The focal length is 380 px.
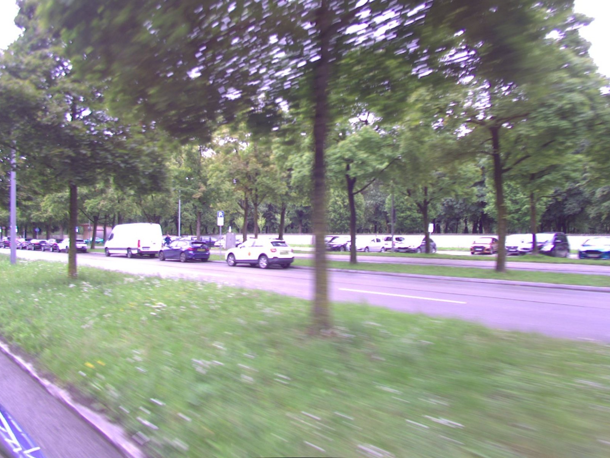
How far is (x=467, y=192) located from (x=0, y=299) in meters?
26.0

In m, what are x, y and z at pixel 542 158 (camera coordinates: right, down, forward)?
(10.69, -3.06, 17.18)

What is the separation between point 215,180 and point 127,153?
576 inches

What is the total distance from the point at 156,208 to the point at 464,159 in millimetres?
26660

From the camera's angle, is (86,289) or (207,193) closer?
(86,289)

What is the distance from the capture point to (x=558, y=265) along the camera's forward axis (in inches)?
693

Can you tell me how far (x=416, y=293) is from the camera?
10201 mm

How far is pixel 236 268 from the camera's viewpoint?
814 inches

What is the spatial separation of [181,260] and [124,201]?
17611 millimetres

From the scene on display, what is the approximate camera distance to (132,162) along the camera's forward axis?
351 inches

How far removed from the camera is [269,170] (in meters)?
23.4

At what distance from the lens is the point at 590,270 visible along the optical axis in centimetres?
1577

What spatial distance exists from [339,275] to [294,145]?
1144 centimetres

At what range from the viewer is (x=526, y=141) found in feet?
47.3

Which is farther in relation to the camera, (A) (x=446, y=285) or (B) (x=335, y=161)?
(B) (x=335, y=161)

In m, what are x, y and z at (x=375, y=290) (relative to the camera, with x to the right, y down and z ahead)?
(2.00, 1.70, 10.87)

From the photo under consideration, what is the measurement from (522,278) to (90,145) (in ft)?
46.9

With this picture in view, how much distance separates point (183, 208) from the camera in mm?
66672

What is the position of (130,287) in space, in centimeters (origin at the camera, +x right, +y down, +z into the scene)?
(-411, 134, 895)

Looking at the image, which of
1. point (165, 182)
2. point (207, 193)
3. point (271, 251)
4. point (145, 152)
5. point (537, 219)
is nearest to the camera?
point (145, 152)

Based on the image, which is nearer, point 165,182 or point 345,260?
point 165,182

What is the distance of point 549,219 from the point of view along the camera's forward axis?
1985 inches

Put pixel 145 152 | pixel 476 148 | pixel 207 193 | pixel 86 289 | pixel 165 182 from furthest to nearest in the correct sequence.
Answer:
pixel 207 193 > pixel 476 148 > pixel 165 182 > pixel 145 152 > pixel 86 289
